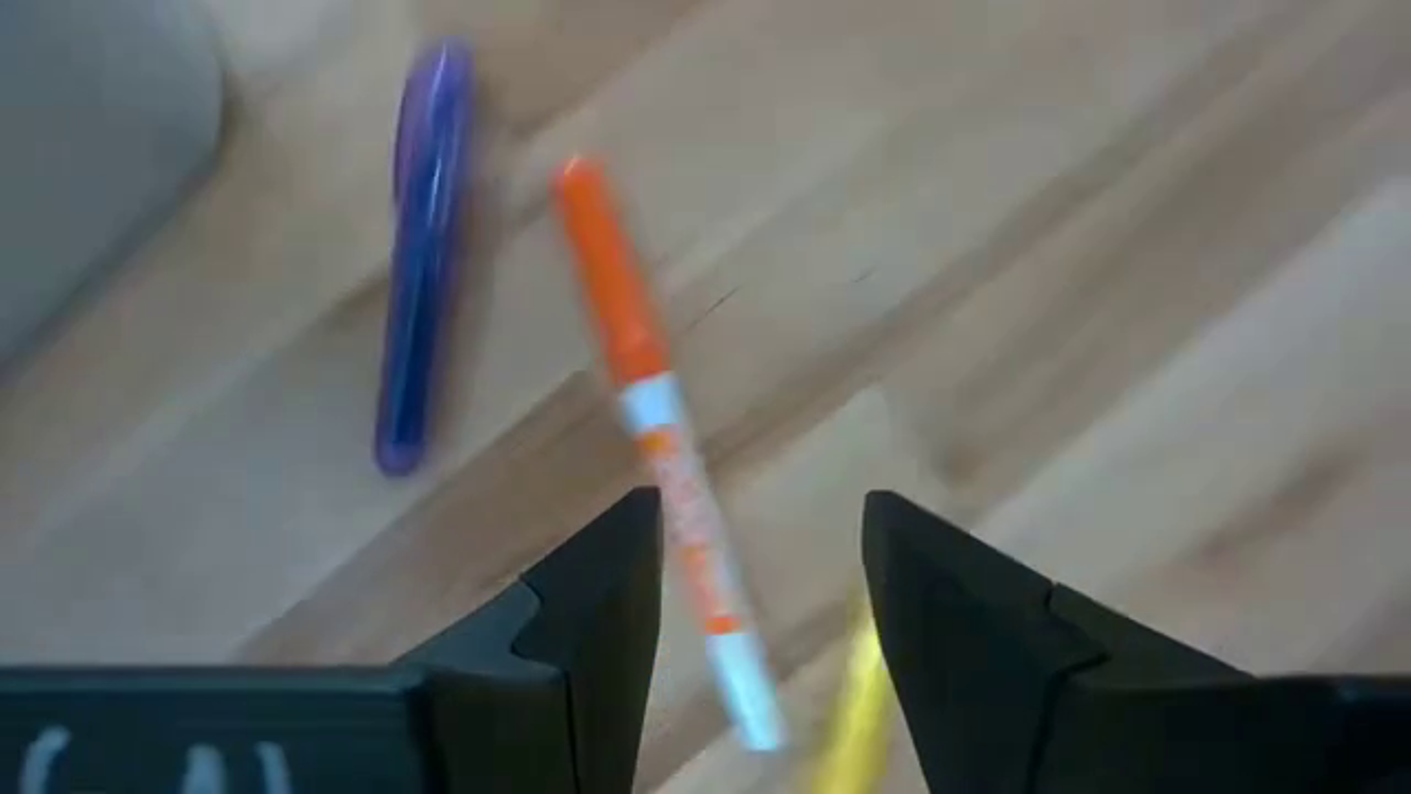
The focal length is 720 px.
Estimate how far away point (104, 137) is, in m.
0.118
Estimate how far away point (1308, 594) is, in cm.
18.7
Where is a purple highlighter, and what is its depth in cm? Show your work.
Pixel: (433, 124)
Endpoints: (411, 470), (439, 45)
Size in pixels = √((439 - 411)² + (470 - 45)²) = 426 px
Physical size ≈ 8.8 cm
Depth = focal length × physical size / size in pixels = 720 × 8.8 / 426 = 14.9 cm
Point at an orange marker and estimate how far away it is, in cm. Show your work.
Pixel: (633, 342)
Endpoints: (572, 159), (765, 747)
Size in pixels = √((765 - 572)² + (747 - 159)²) = 619 px
Physical size ≈ 14.0 cm
Depth = focal length × physical size / size in pixels = 720 × 14.0 / 619 = 16.3 cm
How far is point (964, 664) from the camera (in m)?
0.075
